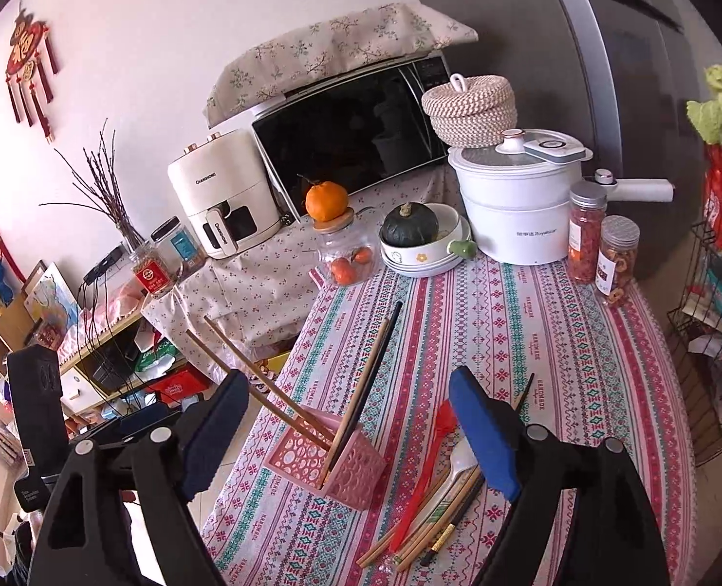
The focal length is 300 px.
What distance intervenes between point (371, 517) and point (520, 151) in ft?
1.690

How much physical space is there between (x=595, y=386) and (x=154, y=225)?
1.161 m

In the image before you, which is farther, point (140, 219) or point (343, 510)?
point (140, 219)

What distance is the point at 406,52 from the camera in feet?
1.513

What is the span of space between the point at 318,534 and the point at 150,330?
924mm

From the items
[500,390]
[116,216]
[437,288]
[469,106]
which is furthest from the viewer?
[116,216]

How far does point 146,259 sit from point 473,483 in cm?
83.3

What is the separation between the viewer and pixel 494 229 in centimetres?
42.6

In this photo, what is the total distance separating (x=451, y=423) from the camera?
301 millimetres

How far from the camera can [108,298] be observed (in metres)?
0.755

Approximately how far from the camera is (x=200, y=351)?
2.656 feet

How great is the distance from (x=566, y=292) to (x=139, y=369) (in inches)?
45.34

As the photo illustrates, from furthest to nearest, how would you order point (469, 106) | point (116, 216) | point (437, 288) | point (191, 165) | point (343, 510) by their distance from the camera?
1. point (116, 216)
2. point (191, 165)
3. point (437, 288)
4. point (469, 106)
5. point (343, 510)

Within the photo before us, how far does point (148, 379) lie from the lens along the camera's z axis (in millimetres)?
792

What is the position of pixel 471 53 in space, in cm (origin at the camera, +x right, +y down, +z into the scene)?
(29.5, -62.4, 55.5)

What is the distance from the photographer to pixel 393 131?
22.86 inches

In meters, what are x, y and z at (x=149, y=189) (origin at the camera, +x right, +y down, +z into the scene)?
(-0.682, -0.339, 0.755)

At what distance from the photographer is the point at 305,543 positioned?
0.240m

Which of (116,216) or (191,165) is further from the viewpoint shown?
(116,216)

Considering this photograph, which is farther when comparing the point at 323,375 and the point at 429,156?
the point at 429,156

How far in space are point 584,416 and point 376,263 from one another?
0.467 meters

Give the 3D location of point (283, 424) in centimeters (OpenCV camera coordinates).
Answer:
(-11.0, 18.7, 38.8)

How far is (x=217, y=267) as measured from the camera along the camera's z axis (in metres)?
0.695
